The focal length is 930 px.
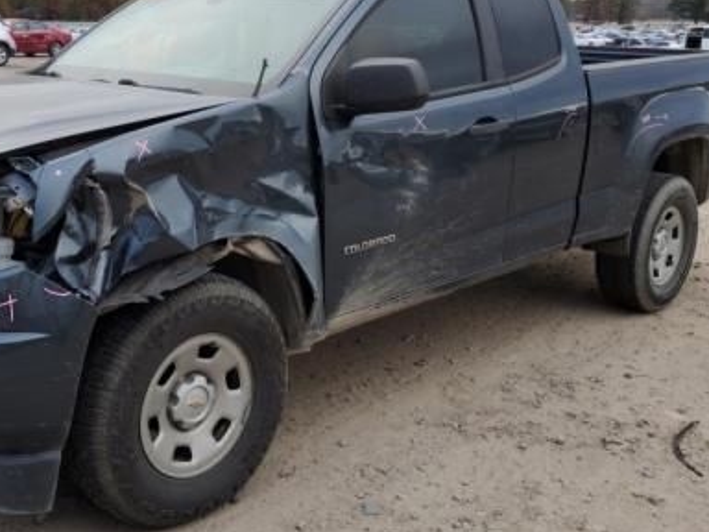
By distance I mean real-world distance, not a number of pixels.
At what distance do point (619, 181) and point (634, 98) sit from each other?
458mm

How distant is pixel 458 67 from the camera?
13.8 ft

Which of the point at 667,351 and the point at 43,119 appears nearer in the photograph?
the point at 43,119

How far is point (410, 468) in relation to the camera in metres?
3.72

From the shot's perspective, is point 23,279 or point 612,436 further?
point 612,436

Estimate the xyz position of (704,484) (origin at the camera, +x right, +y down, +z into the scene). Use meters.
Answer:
(1.32, 0.83, 3.73)

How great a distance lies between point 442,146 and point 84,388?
1.86m

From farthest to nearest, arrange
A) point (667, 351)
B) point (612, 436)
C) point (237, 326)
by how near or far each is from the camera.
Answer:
1. point (667, 351)
2. point (612, 436)
3. point (237, 326)

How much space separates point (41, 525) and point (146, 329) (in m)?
0.89

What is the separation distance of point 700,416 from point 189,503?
241 centimetres

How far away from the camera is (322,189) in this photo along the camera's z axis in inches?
136

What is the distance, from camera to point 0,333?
8.46ft

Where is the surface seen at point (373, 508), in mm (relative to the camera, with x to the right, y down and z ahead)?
(66, 872, 3413)

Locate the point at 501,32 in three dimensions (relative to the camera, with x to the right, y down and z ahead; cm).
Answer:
(69, -110, 445)

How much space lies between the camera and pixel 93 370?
2.83 metres

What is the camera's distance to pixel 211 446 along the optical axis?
127 inches

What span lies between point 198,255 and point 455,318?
2737mm

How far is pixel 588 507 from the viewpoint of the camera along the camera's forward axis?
3512mm

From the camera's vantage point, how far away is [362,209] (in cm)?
362

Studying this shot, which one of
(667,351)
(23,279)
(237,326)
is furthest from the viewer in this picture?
(667,351)

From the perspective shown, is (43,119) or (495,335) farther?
(495,335)

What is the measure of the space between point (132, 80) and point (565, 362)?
263 cm

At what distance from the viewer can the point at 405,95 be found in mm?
3354
